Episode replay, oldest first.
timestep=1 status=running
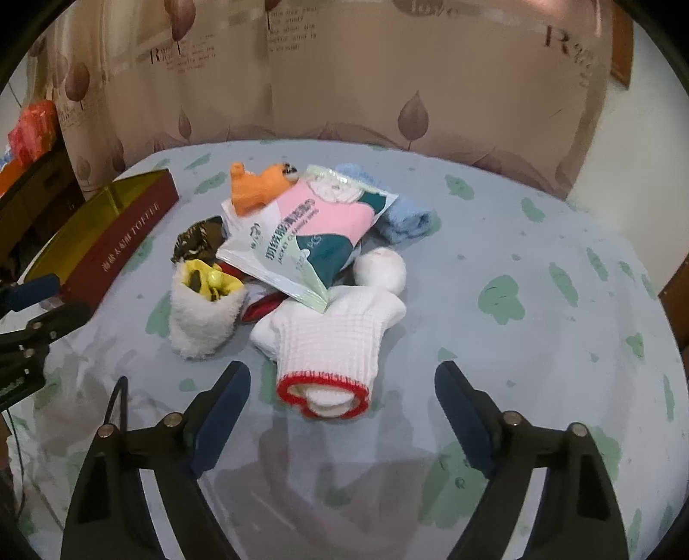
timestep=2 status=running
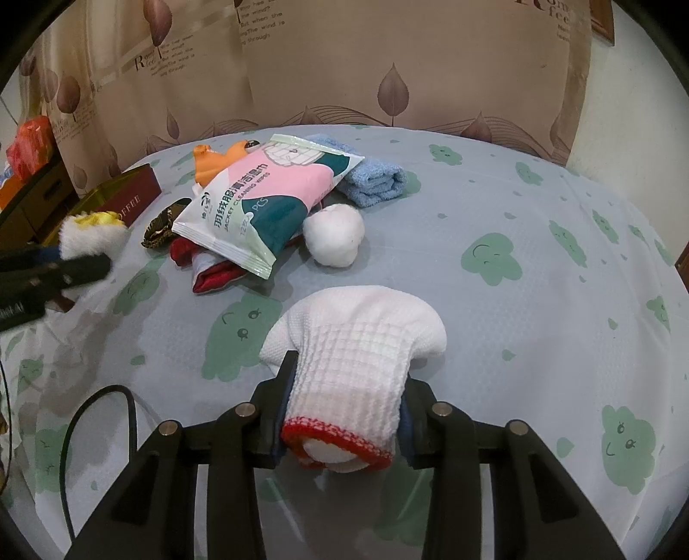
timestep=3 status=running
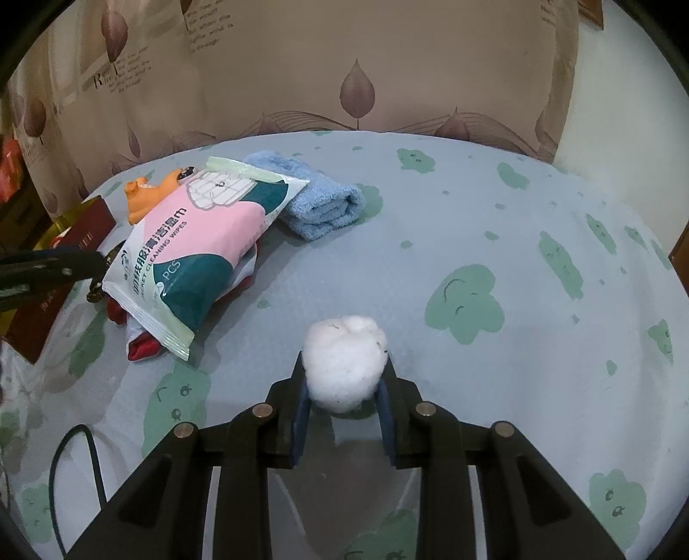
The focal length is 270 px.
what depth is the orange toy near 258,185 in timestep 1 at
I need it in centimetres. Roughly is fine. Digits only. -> 23
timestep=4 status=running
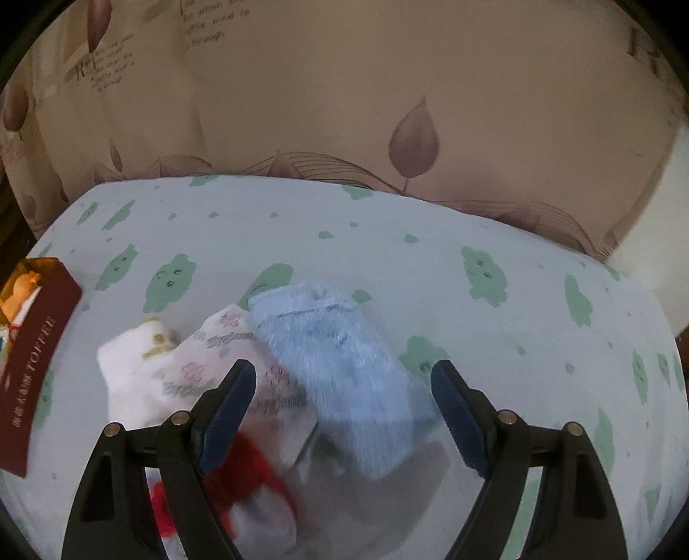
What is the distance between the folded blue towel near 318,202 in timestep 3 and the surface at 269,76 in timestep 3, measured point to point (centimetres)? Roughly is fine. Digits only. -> 30
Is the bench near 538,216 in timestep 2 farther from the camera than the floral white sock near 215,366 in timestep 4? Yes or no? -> Yes.
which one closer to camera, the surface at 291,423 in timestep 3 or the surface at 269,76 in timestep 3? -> surface at 291,423 in timestep 3
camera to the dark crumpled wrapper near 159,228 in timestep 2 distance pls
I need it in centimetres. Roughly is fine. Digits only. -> 20
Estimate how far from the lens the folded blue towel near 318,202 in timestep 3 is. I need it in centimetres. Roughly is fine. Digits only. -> 17
